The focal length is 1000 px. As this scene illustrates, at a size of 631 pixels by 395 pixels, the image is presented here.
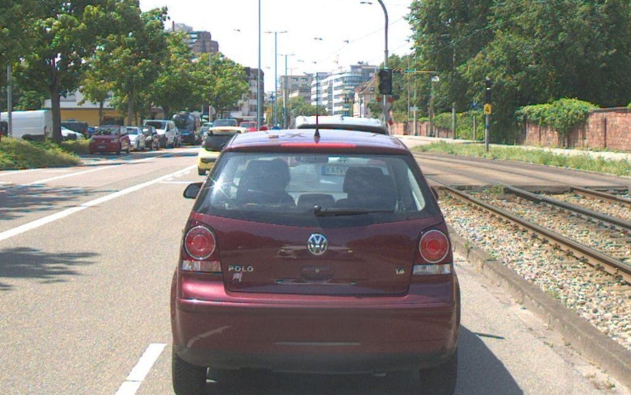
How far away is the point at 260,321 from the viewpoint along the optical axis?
5171 mm

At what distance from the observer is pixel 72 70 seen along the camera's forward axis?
164ft

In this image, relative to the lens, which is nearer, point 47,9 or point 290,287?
point 290,287

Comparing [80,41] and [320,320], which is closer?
[320,320]

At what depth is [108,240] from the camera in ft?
43.3

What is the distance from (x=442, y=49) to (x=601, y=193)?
53694 millimetres

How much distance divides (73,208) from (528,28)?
55646mm

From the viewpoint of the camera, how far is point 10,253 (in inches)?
462

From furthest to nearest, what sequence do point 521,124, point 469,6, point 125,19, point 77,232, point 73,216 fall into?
point 469,6 > point 521,124 > point 125,19 > point 73,216 > point 77,232

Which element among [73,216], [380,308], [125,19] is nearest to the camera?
[380,308]

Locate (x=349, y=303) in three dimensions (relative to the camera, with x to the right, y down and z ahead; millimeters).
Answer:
(174, 512, 5140)

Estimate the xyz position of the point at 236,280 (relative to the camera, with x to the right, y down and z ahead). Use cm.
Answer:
(-41, 41, 523)

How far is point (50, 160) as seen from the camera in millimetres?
39598

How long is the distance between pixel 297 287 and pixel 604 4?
65.4 meters

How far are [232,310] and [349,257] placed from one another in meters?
0.67

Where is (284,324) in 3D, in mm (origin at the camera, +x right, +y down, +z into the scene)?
(-159, 617, 5153)

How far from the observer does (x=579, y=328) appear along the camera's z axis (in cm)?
745

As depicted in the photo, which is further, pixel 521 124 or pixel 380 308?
pixel 521 124

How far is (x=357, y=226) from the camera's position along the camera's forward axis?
5.22m

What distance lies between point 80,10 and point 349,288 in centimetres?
4733

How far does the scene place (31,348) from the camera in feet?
22.7

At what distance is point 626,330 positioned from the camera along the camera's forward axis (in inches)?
303

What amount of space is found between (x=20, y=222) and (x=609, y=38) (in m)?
62.6
